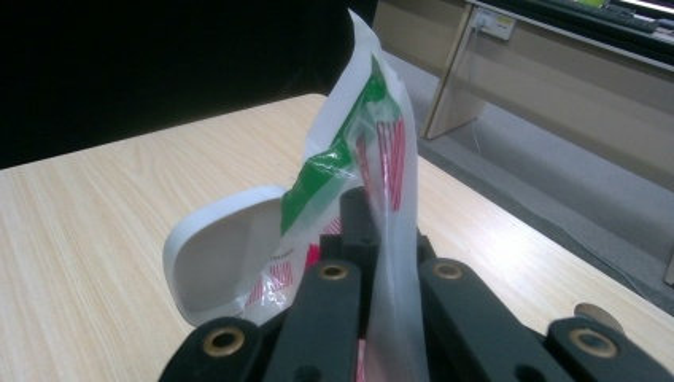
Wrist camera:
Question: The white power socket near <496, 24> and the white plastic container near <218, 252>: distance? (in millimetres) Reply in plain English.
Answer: Close to 1632 millimeters.

